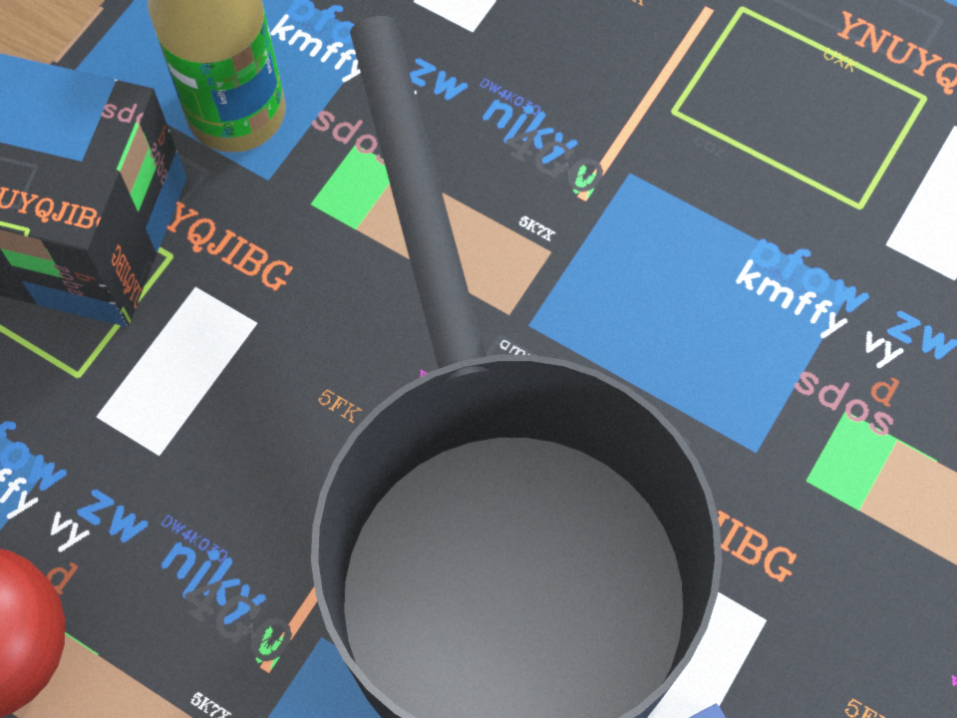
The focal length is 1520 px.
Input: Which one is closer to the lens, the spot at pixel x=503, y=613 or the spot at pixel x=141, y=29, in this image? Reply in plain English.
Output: The spot at pixel x=503, y=613.
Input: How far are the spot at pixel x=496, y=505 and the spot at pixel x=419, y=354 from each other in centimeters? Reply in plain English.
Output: Roughly 9 cm.
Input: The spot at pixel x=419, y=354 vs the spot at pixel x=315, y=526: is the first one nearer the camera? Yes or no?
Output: No
